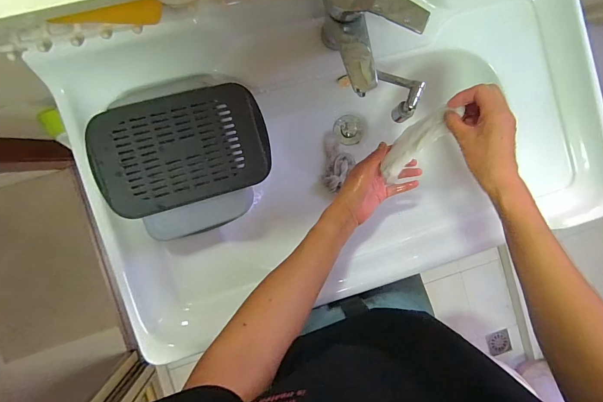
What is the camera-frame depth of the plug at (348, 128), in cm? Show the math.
Edges: (332, 129), (364, 129)
Physical span across the line of sight ≈ 6.5 cm
Span in pixels = 364 - 332 = 32 px
Focal length ≈ 340 px
Distance = focal length * physical span / span in pixels = 340 * 6.5 / 32 = 69.1 cm
